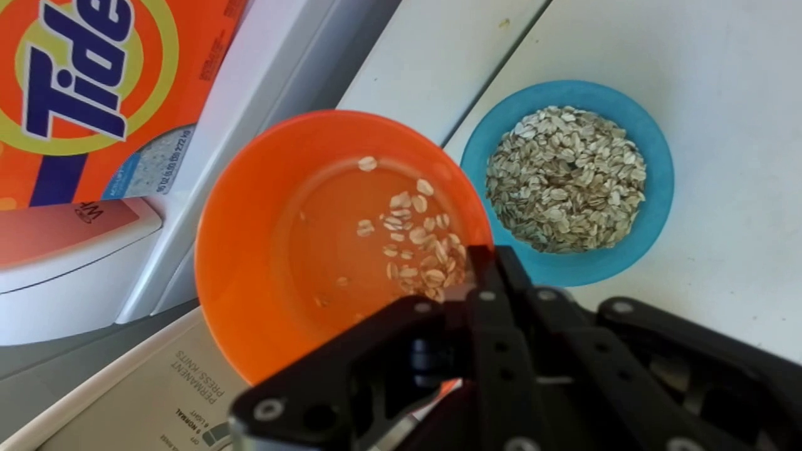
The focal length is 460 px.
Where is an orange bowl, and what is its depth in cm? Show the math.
Location: (250, 244)
Edge pixels: (196, 286), (458, 167)
Size in pixels = √((458 − 196)² + (286 − 167)²) = 288 px
Physical size ≈ 11.1 cm
Depth = focal length × physical size ÷ size in pixels = 460 × 11.1 ÷ 288 = 17.7 cm
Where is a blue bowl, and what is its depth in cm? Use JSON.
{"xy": [655, 206], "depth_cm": 26.6}
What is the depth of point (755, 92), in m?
0.269
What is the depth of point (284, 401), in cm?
8.7
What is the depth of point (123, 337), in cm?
49.1
